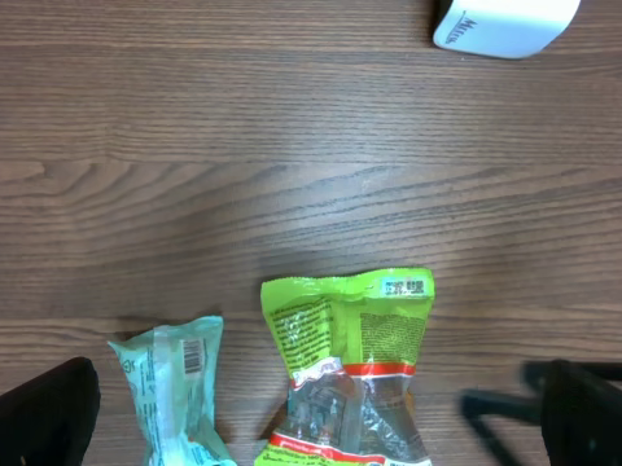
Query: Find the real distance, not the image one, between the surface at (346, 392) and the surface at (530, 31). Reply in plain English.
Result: 299 mm or so.
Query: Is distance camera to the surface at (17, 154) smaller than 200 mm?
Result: no
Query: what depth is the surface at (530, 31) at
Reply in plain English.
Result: About 307 mm.
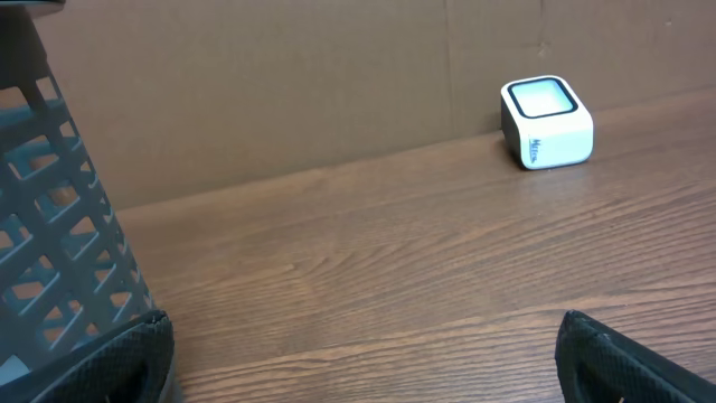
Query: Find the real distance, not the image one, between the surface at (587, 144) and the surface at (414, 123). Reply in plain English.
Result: 259 mm or so.
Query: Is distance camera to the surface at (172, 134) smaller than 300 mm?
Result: no
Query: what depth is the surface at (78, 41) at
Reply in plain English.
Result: About 539 mm.
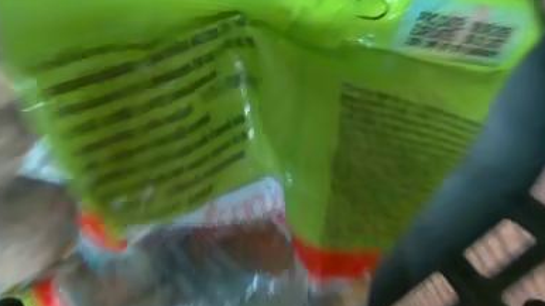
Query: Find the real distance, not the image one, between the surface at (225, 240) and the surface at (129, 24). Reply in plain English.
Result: 67 mm or so.
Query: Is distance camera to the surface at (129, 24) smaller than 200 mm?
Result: yes
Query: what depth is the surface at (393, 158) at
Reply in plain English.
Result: About 137 mm.
